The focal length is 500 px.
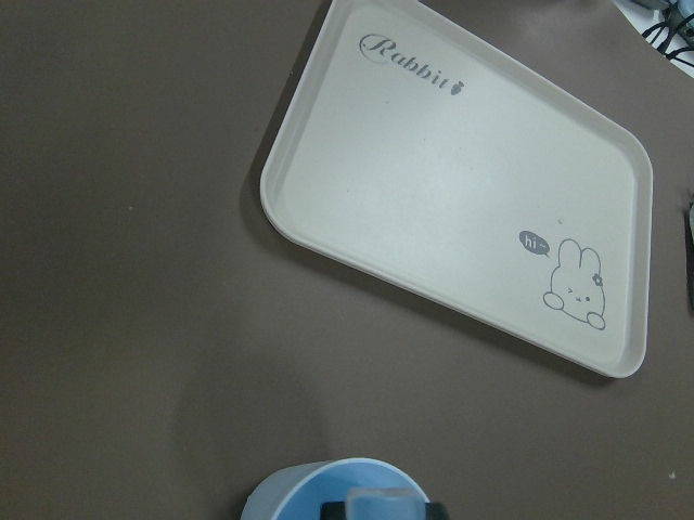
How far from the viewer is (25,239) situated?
9.68 inches

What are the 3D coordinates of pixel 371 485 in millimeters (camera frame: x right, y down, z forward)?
(10, 93, 210)

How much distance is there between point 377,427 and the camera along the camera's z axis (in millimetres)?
289

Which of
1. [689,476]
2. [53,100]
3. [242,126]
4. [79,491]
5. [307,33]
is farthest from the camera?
[689,476]

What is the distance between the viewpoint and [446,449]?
0.992 ft

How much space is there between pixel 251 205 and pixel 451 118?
17.2 cm

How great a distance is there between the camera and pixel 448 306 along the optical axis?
323 mm

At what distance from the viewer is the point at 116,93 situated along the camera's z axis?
0.283m

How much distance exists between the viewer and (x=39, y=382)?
0.762 ft

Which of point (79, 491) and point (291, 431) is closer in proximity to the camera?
point (79, 491)

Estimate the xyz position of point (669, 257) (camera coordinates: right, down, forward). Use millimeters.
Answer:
(276, -5, 432)

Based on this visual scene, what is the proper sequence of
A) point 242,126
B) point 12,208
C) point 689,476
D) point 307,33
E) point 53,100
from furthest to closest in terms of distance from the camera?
point 689,476 → point 307,33 → point 242,126 → point 53,100 → point 12,208

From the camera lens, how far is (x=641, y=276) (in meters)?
0.407

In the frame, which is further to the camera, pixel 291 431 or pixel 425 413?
pixel 425 413

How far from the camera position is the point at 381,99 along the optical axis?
1.159 feet

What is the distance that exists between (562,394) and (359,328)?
15.6 centimetres

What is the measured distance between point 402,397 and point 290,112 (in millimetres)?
186

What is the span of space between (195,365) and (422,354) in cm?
13.6

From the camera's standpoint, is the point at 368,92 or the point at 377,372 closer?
the point at 377,372

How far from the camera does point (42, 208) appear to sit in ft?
0.829

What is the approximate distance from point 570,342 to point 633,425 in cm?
7.7

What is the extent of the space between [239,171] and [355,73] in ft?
0.383

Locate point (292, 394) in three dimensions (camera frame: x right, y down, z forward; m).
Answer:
(-0.030, 0.072, 0.276)
